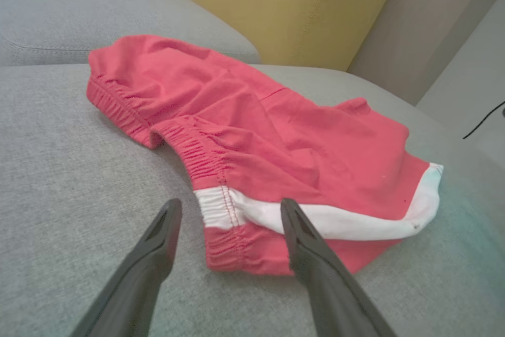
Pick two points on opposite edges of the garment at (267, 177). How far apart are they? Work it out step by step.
Actual span ≈ 21.3 cm
Opposite edges: (124, 132), (423, 227)
Span in the image = √((423 − 124)² + (227 − 132)²) = 314 px
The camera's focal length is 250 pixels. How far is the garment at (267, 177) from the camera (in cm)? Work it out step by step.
Distance = focal length × actual span ÷ span in the image = 250 × 21.3 ÷ 314 = 17.0 cm
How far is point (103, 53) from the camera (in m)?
0.192
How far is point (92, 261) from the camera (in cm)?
11.6
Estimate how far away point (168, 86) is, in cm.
19.0
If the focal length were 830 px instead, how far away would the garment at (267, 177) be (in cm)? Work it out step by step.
Distance = focal length × actual span ÷ span in the image = 830 × 21.3 ÷ 314 = 56.3 cm
